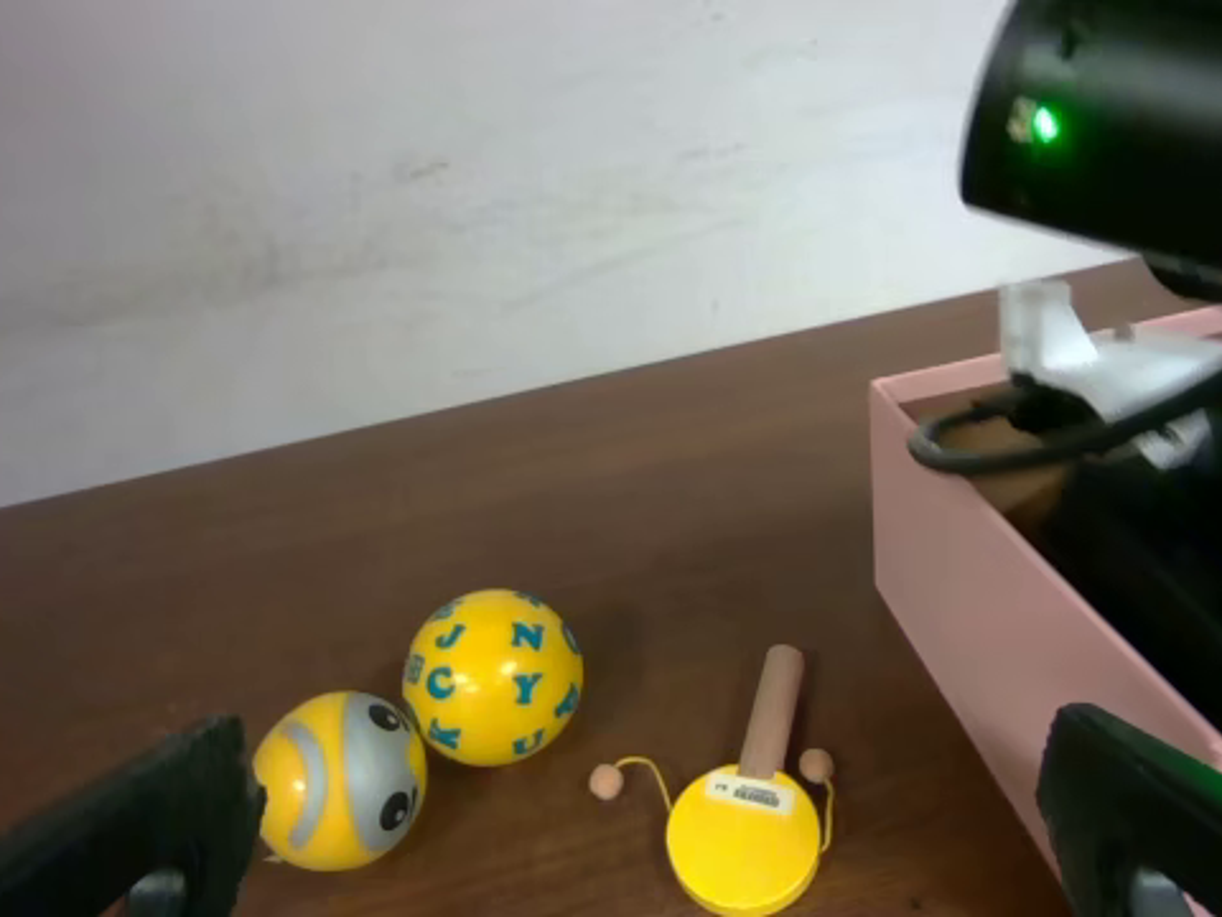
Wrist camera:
To bring the ball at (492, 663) toward the wooden handle, should the gripper drag it rightward in the image? Answer: yes
In a Ken Burns effect going from the ball to the wooden handle, does the view drift right or left? Answer: right
